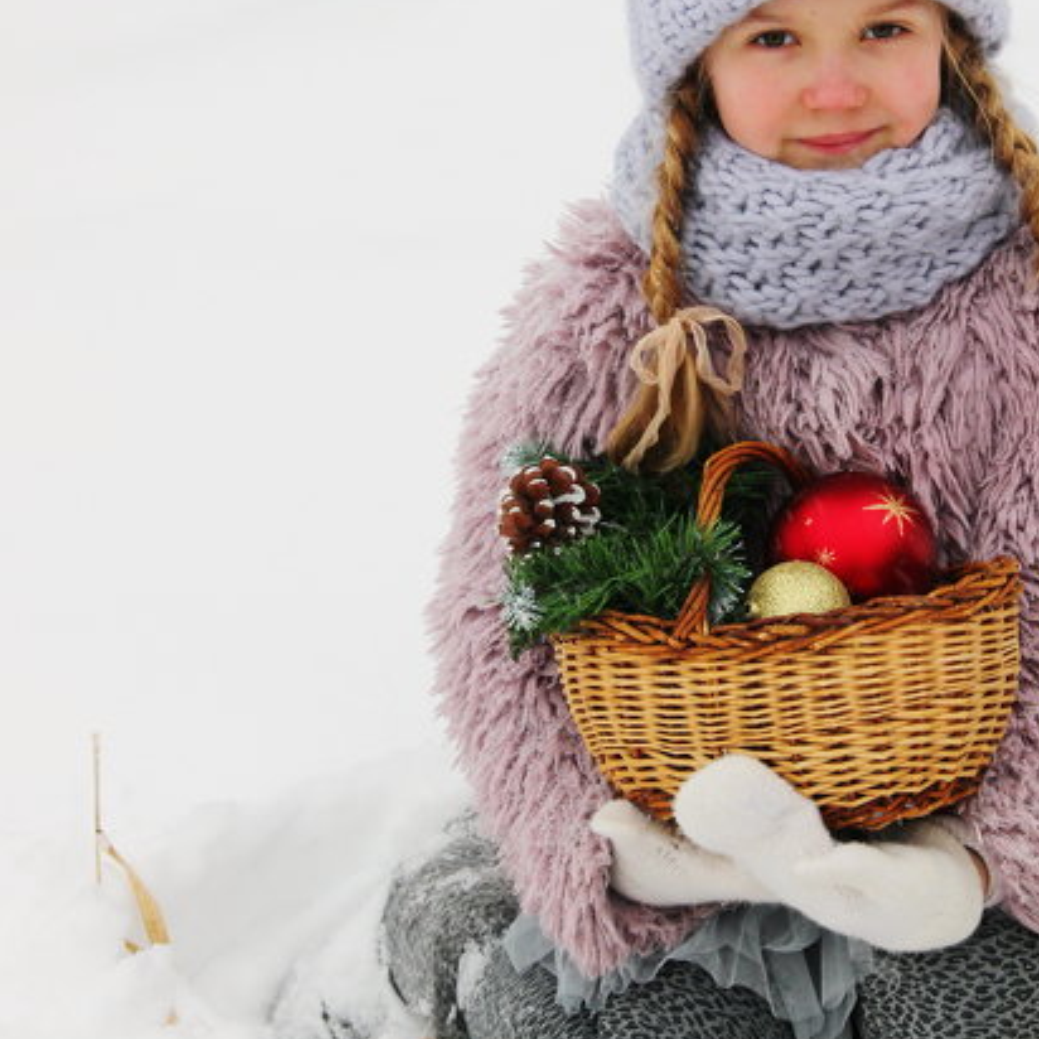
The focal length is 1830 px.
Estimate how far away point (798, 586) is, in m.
1.343
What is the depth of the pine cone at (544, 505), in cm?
136.2
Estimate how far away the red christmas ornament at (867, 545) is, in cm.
137.9
